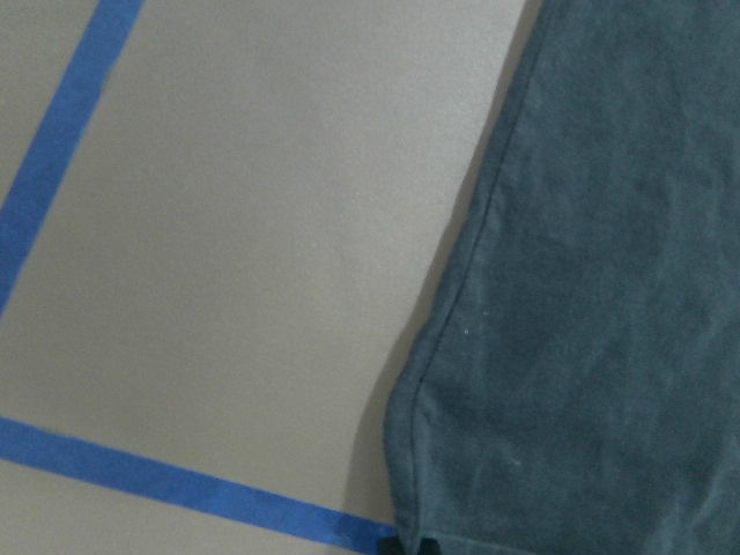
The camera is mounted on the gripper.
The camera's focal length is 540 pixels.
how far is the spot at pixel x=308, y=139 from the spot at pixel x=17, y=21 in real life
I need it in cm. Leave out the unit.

7.9

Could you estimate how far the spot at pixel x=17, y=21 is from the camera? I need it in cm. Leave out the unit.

13.7

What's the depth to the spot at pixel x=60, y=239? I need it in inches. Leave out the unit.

5.5

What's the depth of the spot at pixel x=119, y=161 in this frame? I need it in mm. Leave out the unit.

144

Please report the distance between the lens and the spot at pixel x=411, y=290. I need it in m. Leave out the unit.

0.167

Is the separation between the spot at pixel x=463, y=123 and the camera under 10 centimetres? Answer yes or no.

No

